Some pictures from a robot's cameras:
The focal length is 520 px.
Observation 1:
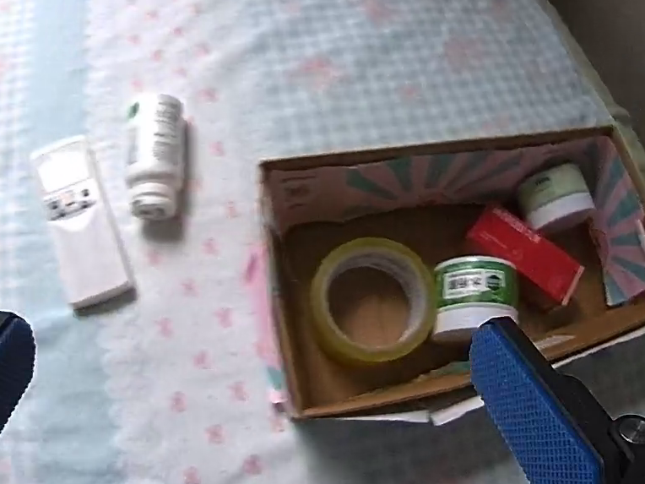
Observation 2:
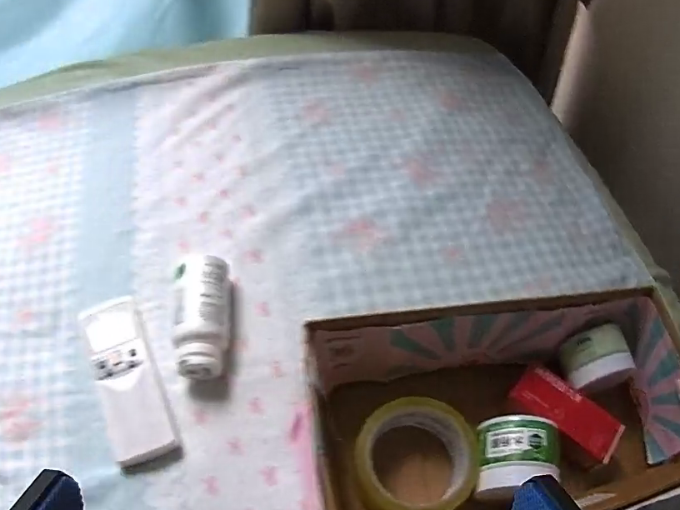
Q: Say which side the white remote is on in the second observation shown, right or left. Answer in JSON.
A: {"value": "left"}
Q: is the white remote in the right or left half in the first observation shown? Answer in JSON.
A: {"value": "left"}
